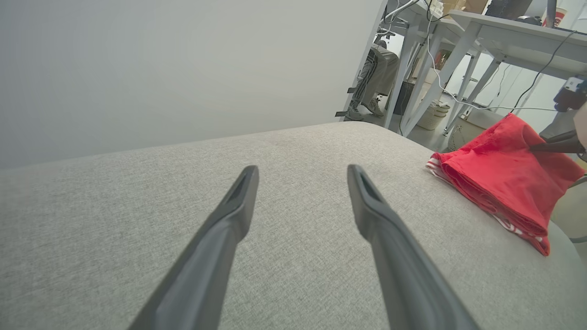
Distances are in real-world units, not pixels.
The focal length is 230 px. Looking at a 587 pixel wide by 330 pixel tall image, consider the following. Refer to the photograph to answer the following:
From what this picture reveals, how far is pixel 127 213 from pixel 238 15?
17.57 inches

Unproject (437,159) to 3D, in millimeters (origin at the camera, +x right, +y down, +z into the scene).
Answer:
(254, 4, 390)

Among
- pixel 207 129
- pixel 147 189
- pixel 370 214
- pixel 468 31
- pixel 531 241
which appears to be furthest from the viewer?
pixel 468 31

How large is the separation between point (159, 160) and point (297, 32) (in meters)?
0.479

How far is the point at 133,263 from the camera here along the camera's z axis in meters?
0.144

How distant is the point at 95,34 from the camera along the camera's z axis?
0.346 m

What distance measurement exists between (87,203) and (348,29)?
723 mm

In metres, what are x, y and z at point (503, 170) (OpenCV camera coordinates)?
(0.336, 0.021, 0.344)

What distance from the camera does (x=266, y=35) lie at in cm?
52.3

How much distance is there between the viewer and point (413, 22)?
96.8 cm

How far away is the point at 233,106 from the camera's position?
568mm

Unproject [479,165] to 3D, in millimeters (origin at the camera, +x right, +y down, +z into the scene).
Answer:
(309, 14, 362)

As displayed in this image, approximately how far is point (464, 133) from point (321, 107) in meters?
1.435

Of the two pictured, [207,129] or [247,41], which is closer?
[247,41]

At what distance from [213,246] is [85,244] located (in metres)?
0.147

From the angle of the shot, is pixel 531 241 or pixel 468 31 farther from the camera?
pixel 468 31

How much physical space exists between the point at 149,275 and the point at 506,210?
428 mm

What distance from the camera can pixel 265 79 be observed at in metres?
0.583

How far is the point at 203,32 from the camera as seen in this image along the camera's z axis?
0.441 metres

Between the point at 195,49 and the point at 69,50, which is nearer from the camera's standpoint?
the point at 69,50

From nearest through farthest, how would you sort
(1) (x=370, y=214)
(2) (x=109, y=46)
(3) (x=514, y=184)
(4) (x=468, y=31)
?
(1) (x=370, y=214), (3) (x=514, y=184), (2) (x=109, y=46), (4) (x=468, y=31)

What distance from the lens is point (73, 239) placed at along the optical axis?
0.147 meters

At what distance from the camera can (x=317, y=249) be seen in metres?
0.188
